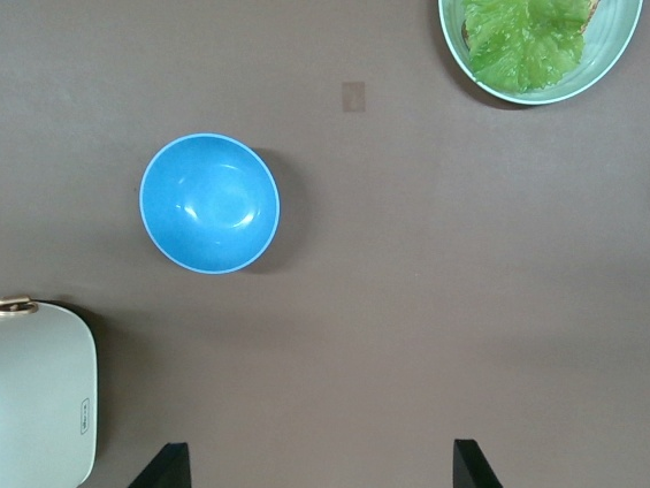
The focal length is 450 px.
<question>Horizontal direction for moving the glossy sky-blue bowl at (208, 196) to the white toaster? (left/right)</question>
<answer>left</answer>
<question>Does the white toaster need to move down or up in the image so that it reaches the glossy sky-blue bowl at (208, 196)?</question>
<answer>up</answer>
